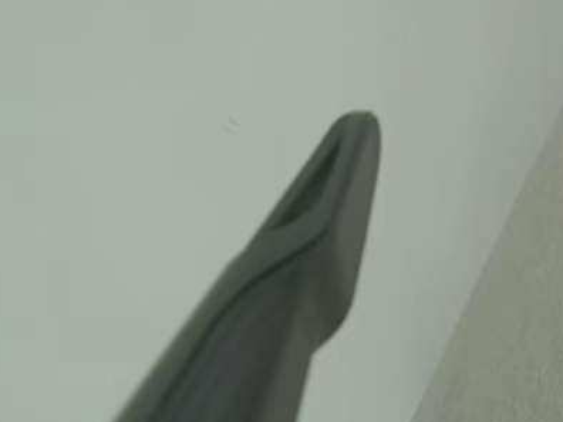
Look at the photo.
Of the surface at <54, 192> and the surface at <262, 36>, the shallower in depth is the surface at <262, 36>.
The surface at <555, 61> appears at a camera distance of 0.627 m.
Between the surface at <346, 141> and the surface at <9, 405>, the nearer to the camera turns out to be the surface at <346, 141>.
The distance from the camera to the surface at <508, 176> is 0.725 m.
